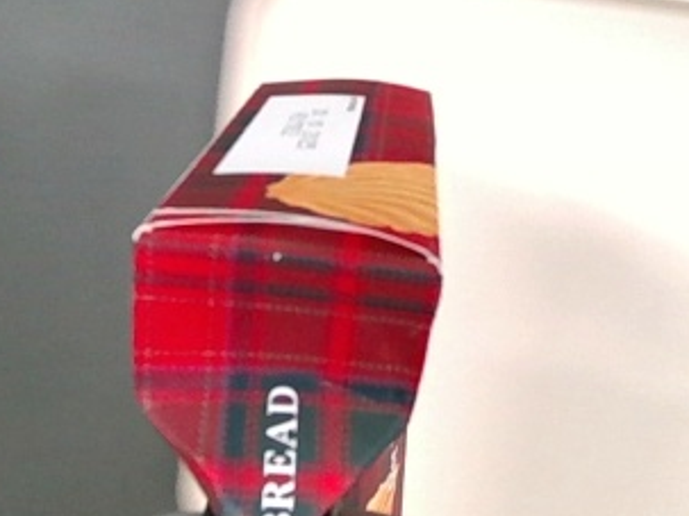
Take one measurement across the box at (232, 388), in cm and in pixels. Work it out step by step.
Real span ≈ 3.8 cm
Endpoints: (135, 388), (414, 388)
Span in pixels = 414 - 135 = 279 px
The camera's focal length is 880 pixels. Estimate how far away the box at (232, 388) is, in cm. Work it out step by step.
Distance = focal length × real span / span in pixels = 880 × 3.8 / 279 = 12.0 cm
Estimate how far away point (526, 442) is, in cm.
38.2
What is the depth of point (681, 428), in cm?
37.9
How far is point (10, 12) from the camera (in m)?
0.37
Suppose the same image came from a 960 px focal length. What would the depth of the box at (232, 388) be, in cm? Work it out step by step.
Distance = focal length × real span / span in pixels = 960 × 3.8 / 279 = 13.1 cm
